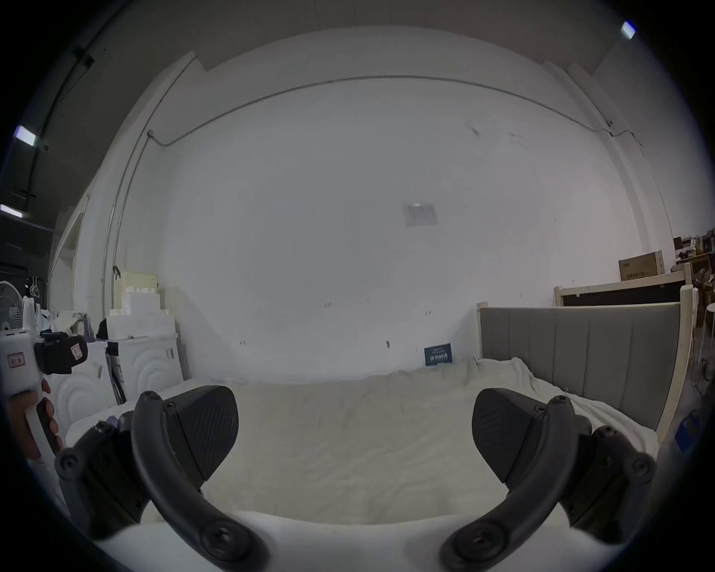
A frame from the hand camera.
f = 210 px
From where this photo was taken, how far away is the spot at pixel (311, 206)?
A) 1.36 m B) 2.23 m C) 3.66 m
A
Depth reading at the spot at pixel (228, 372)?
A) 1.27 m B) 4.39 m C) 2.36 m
A
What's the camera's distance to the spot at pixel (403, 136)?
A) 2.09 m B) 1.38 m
B
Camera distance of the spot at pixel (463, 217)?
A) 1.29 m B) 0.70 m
A
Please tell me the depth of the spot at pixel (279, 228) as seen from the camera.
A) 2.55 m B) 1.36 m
B
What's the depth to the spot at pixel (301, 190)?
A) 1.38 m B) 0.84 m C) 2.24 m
A
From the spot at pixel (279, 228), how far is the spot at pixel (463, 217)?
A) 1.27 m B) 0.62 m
A
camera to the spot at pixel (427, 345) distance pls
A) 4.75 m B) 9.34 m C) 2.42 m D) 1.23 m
D
